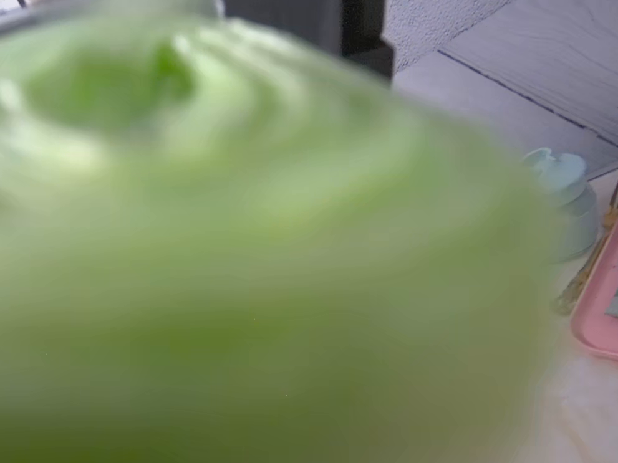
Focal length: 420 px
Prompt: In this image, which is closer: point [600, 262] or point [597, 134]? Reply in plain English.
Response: I'd say point [600, 262].

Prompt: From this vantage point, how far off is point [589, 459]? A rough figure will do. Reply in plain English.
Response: Maybe 40cm.

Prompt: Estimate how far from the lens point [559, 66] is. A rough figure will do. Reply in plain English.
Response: About 67cm from the camera.

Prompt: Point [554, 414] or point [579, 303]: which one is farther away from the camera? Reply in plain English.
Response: point [579, 303]

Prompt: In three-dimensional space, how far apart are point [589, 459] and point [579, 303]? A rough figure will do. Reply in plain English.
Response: approx 16cm

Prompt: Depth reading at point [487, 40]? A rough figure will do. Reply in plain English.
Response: Around 64cm.

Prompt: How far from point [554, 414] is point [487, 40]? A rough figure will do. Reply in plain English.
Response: Looks like 43cm.

